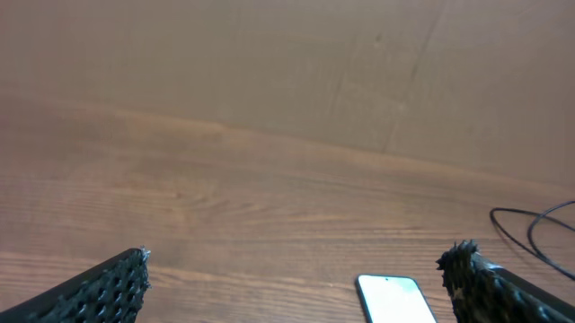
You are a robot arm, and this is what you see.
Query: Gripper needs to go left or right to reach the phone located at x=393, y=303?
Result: right
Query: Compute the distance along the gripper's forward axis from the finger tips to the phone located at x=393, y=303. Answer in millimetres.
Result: around 145 mm
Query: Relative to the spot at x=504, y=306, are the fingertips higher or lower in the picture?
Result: higher
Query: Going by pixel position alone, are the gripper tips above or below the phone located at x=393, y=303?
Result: above
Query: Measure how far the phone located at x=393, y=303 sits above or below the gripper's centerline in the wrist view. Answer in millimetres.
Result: down: 205 mm
